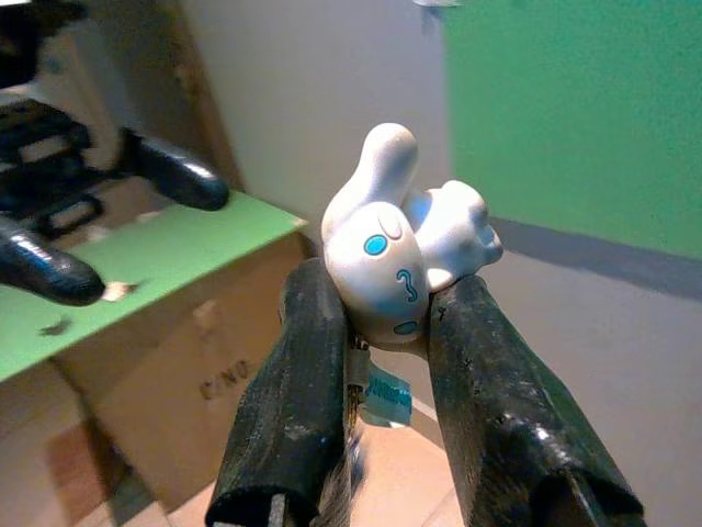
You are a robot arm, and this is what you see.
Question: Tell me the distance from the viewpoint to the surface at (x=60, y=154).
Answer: 200 mm

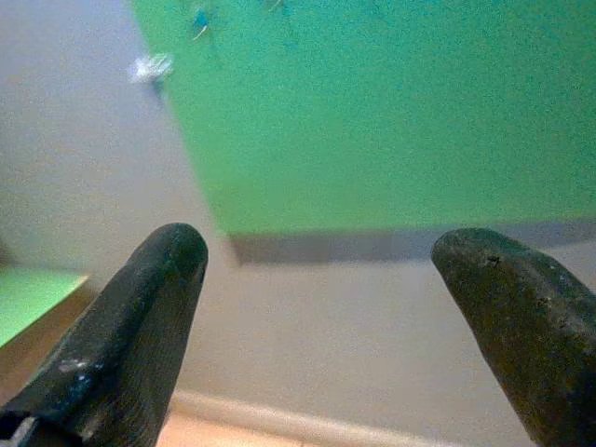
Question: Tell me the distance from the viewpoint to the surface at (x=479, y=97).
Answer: 376 mm

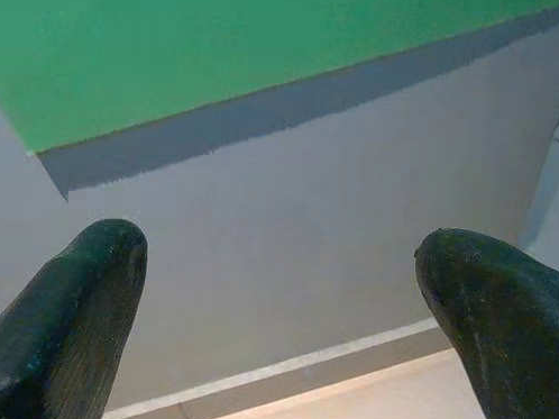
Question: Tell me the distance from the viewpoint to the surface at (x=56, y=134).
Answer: 383 mm

